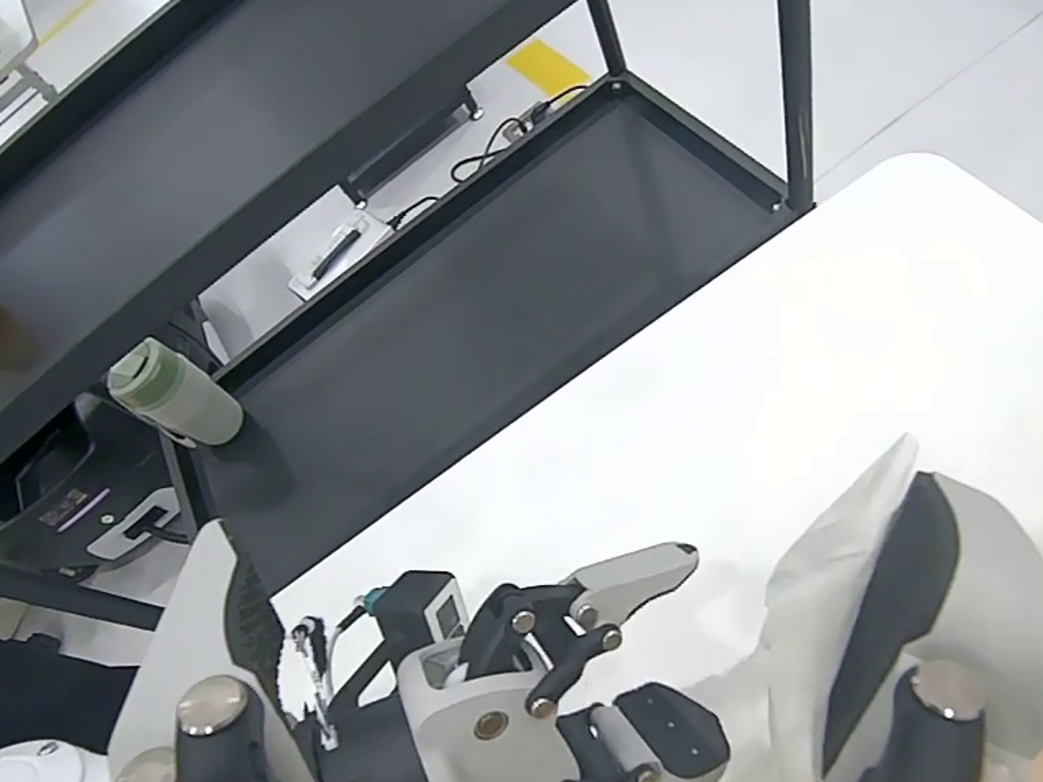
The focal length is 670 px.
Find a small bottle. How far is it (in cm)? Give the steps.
Position in the image: (155, 382)
Edge pixels: (160, 425), (195, 364)
Size in the image = √((195 - 160)² + (425 - 364)²) = 70 px
Real size ≈ 7.5 cm
Distance = focal length · real size / size in the image = 670 · 7.5 / 70 = 71.8 cm
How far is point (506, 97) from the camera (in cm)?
140.8
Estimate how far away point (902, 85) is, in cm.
121.0
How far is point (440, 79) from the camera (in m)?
0.41
